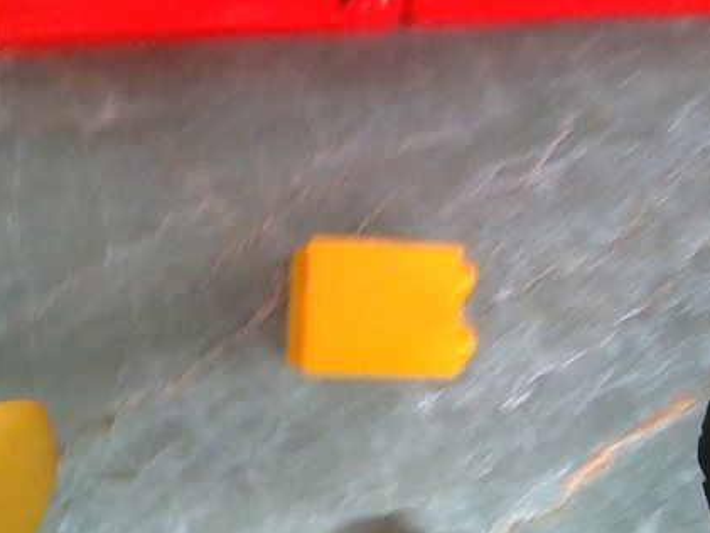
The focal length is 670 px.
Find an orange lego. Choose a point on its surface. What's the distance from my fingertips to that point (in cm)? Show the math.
Where the fingertips would meet: pixel (370, 432), depth ≈ 9.4 cm
Orange lego: pixel (380, 307), depth ≈ 15.9 cm
Forward = object depth - fingertip depth = 15.9 - 9.4 = 6.5 cm
Right of the fingertips ≈ 0.3 cm
Down from the fingertips ≈ -0.6 cm
Distance = √(forward² + right² + down²) = √(6.5² + 0.3² + (-0.6)²) = 6.5 cm
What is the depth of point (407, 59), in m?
0.207
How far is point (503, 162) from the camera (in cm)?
20.8
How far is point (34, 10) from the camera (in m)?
0.148
